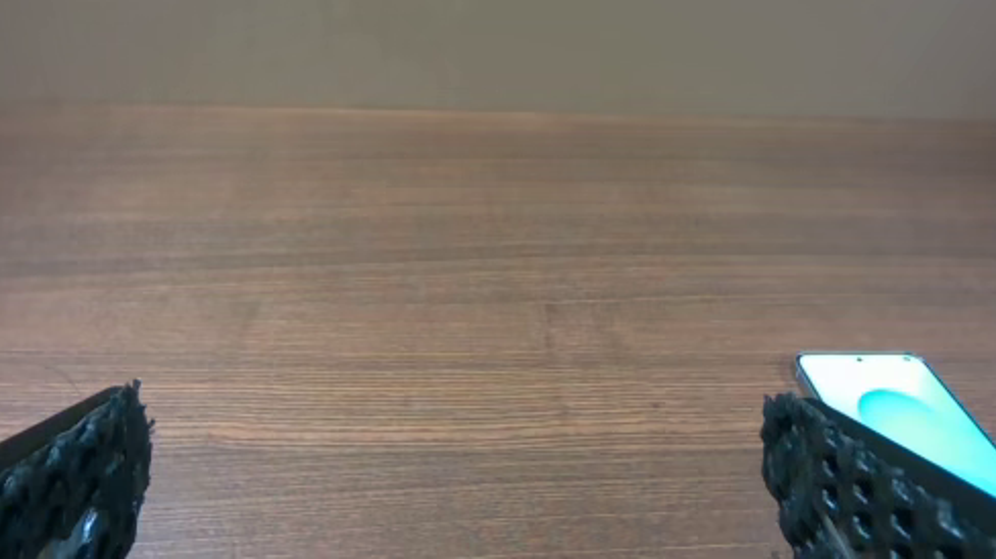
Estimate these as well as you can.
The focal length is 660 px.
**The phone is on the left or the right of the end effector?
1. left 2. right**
2.

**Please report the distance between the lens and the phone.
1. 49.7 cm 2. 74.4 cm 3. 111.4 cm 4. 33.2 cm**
4.

